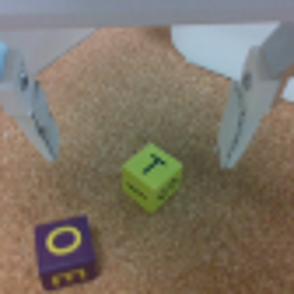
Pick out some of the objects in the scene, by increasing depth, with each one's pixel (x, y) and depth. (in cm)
purple letter cube: [64, 250], 23.5 cm
yellow-green letter cube: [148, 176], 27.6 cm

